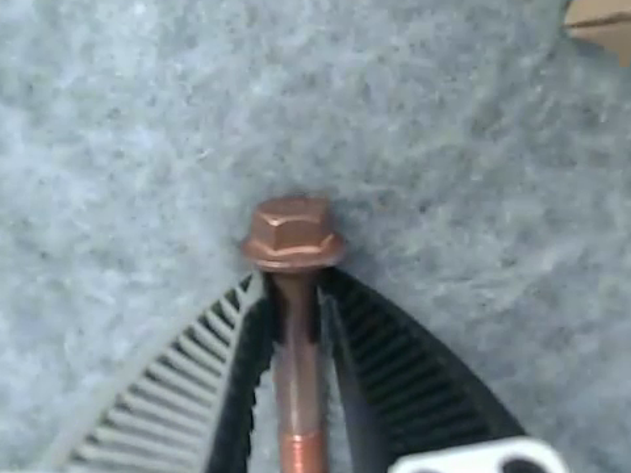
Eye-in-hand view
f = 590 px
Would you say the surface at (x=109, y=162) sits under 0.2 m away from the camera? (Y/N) Y
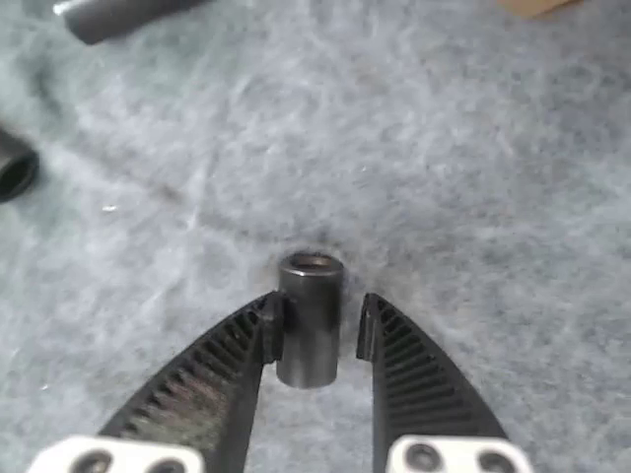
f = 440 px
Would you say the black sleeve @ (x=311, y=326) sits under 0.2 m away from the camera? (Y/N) Y
